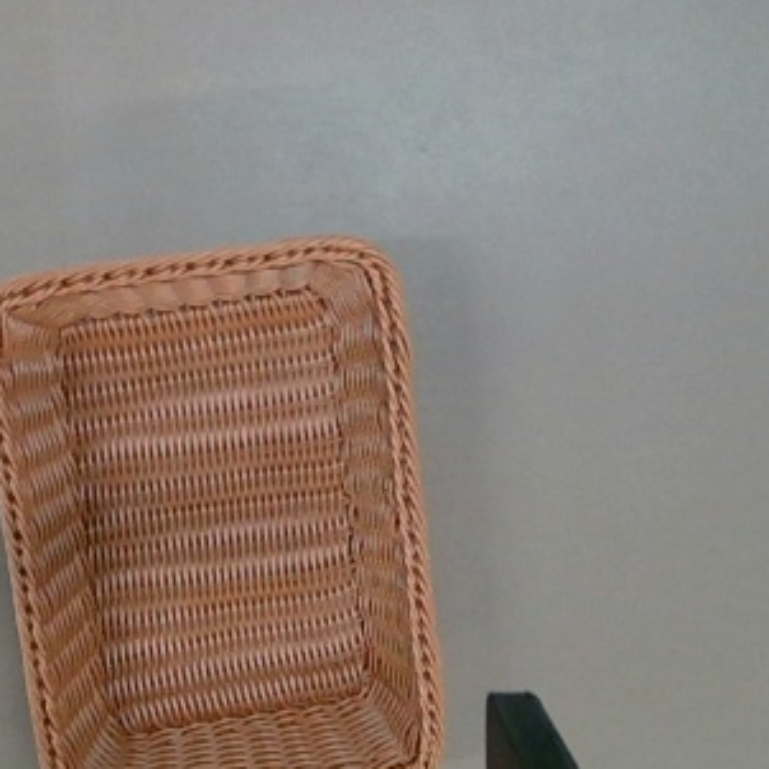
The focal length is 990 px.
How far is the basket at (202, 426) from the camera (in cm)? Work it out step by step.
Physical span ≈ 24.2 cm
Edge pixels: (11, 561), (420, 507)
Span in pixels = √((420 - 11)² + (561 - 507)²) = 413 px
Distance from the camera = focal length · physical span / span in pixels = 990 · 24.2 / 413 = 58.0 cm
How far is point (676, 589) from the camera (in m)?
0.64
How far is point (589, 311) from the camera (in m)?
0.62
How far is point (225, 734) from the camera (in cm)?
64.2
